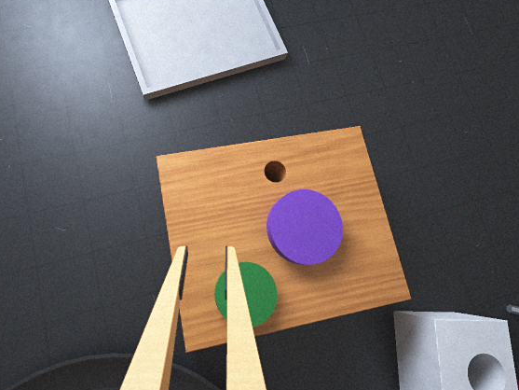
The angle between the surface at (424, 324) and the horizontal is 90 degrees.
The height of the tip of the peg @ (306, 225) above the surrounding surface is 1.0 cm.
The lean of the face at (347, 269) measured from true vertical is 90 degrees.
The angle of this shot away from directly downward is 16 degrees.
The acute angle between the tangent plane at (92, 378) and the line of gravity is 68 degrees.
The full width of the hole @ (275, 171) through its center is 1.5 cm.
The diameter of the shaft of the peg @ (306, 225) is 4.7 cm.
